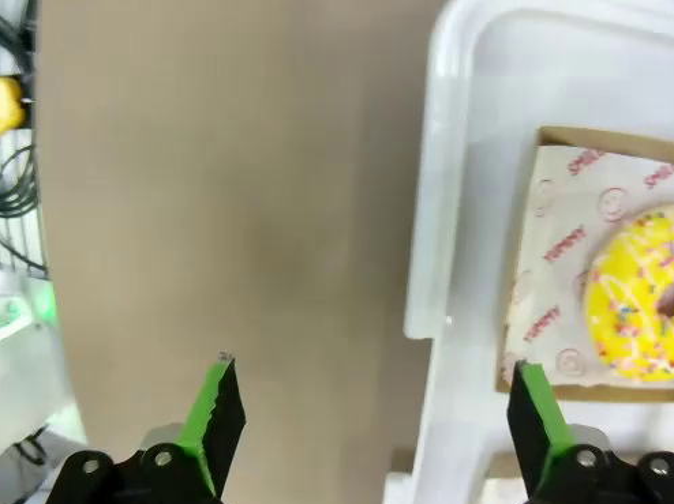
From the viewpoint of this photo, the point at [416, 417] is twenty-nine centimetres away.
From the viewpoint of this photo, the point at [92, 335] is thirty-two centimetres away.
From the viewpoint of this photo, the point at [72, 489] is eight centimetres away.
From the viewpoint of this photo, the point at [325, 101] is twenty-four centimetres away.
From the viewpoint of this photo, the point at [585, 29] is twenty centimetres away.
